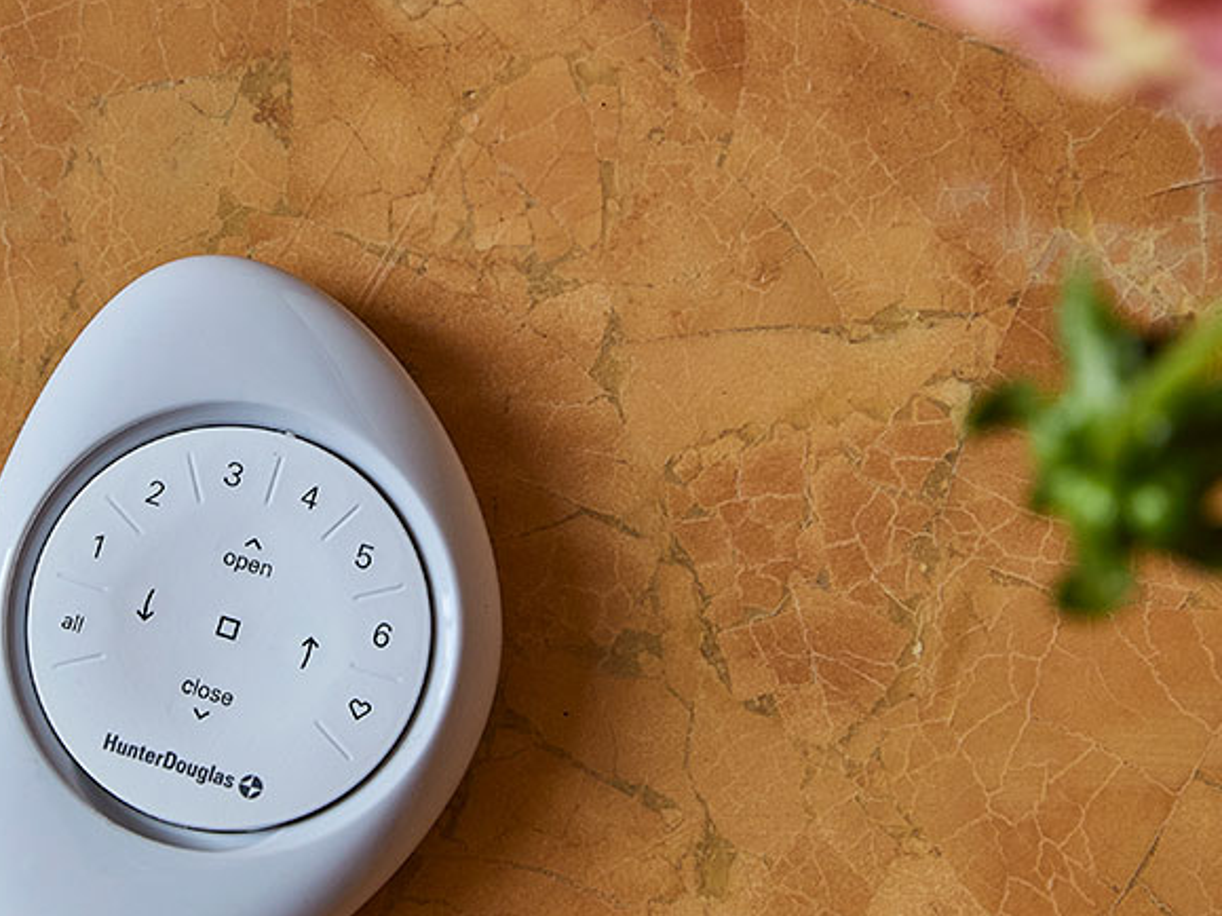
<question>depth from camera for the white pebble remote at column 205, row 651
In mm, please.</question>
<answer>369 mm.</answer>
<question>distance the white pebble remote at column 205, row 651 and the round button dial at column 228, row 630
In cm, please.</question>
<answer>That's roughly 0.4 cm.</answer>
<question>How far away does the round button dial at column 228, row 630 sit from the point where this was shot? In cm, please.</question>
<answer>36.9 cm from the camera.</answer>
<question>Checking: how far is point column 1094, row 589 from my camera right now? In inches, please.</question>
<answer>Looks like 8.7 in.</answer>
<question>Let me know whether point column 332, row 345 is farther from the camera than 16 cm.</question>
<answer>Yes.</answer>
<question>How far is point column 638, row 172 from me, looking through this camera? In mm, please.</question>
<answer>389 mm or so.</answer>
